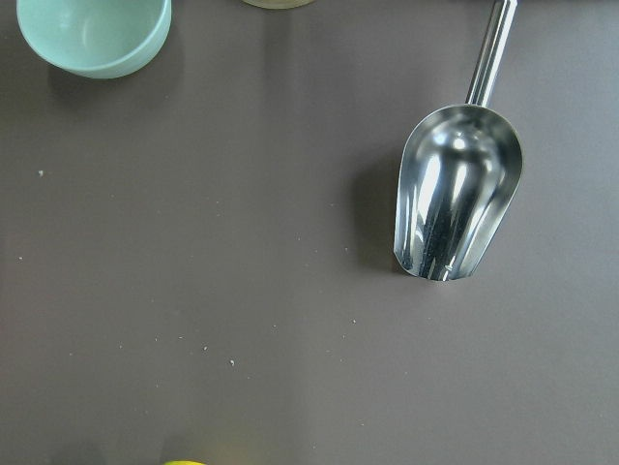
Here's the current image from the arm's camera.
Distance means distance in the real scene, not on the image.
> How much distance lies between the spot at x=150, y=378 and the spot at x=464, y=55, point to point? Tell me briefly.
It's about 408 mm.
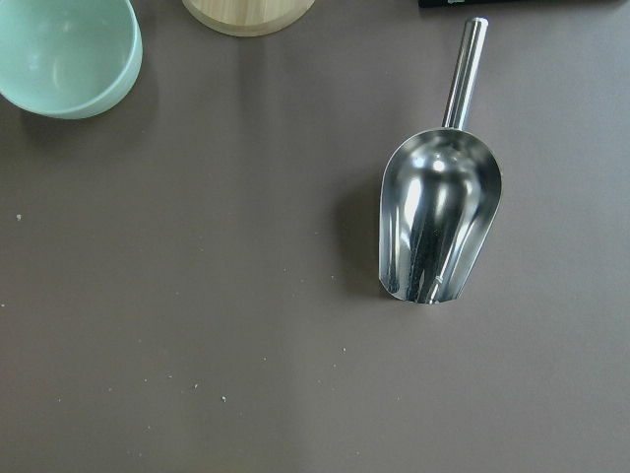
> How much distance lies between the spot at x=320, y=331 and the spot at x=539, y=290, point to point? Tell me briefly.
It's about 193 mm.
